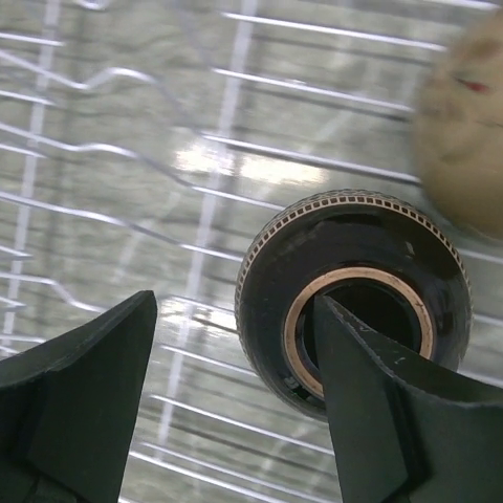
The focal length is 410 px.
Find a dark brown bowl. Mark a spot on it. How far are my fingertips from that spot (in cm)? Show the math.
Where the fingertips would meet: pixel (233, 303), depth ≈ 14.9 cm
Dark brown bowl: pixel (351, 299), depth ≈ 14.7 cm
Forward = object depth − fingertip depth = 14.7 − 14.9 = -0.2 cm
Right of the fingertips ≈ 4.2 cm
Down from the fingertips ≈ -0.2 cm
Straight-line distance = √(forward² + right² + down²) = √((-0.2)² + 4.2² + (-0.2)²) = 4.2 cm
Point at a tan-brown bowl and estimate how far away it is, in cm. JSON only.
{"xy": [502, 115], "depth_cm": 14.2}
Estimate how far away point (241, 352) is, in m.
0.249
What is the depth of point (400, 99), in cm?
21.5
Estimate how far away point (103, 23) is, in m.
0.240
